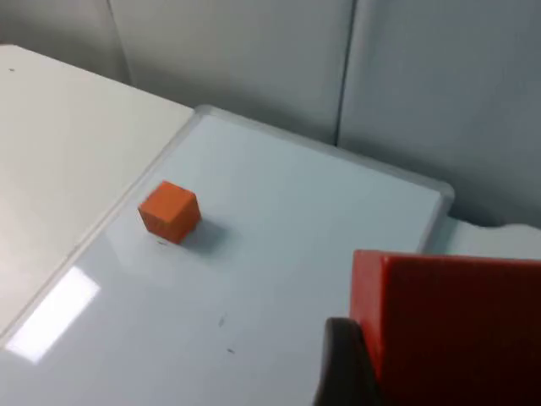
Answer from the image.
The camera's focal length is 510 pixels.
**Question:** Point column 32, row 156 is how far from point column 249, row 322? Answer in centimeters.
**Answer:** Around 42.1 centimeters.

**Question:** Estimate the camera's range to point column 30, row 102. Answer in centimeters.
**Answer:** About 82.8 centimeters.

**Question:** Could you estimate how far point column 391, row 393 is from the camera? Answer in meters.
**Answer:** Maybe 0.095 meters.

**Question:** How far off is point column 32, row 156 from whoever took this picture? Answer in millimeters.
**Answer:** I'd estimate 755 millimeters.

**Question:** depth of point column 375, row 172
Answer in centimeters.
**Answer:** Estimated at 70.7 centimeters.

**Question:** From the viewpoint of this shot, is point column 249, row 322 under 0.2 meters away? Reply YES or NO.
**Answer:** NO.

